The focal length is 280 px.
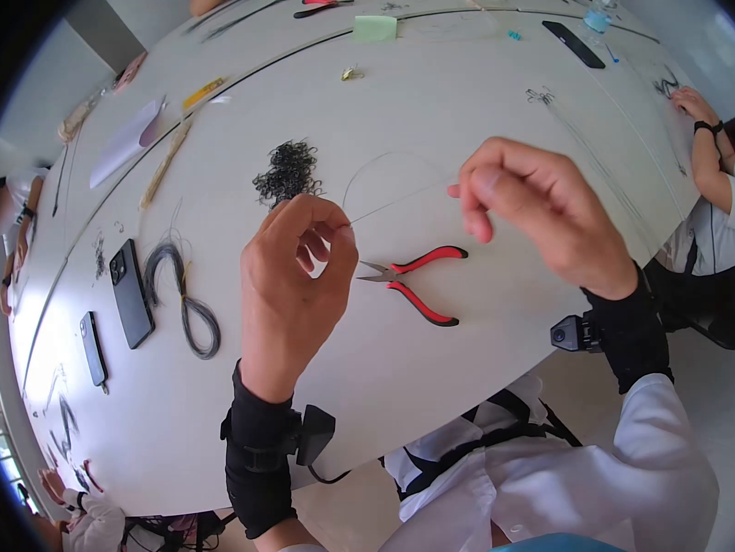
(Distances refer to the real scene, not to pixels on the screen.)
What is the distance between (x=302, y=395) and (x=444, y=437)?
256 mm

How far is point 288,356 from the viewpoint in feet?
0.556

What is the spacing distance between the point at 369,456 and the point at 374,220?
0.914 ft

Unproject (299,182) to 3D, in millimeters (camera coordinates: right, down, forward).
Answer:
(-84, -114, 324)

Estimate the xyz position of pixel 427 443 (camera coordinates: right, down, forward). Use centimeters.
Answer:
(9.7, 28.3, 41.0)

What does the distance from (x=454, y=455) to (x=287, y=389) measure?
0.318 metres

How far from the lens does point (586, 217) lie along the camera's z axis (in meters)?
0.116

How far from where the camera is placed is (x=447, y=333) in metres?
0.293

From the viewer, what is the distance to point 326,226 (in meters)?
0.211

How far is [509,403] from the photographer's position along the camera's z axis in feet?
1.325

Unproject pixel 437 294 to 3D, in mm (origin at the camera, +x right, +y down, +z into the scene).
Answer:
(75, 19, 295)

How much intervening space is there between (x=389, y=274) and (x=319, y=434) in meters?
0.175

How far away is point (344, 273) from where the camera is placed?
0.191m

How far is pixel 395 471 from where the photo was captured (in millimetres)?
421

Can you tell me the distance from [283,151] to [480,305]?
30.7 cm

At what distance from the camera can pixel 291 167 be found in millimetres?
325

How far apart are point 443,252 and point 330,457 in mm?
278

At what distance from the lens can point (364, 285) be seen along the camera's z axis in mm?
305
